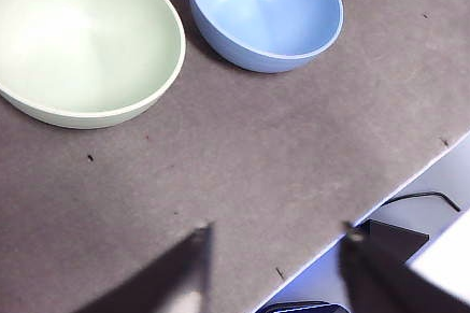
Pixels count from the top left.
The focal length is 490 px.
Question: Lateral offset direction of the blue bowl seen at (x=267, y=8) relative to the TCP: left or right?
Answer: Left, that's it.

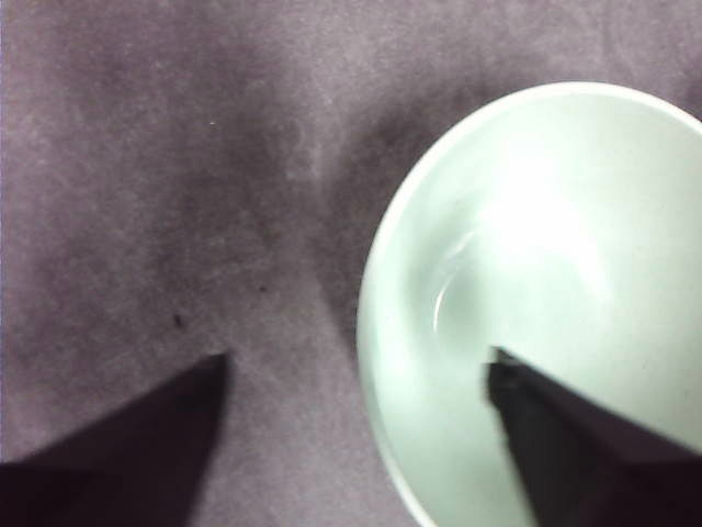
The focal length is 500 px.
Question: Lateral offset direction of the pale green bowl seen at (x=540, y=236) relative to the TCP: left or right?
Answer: Right, that's it.

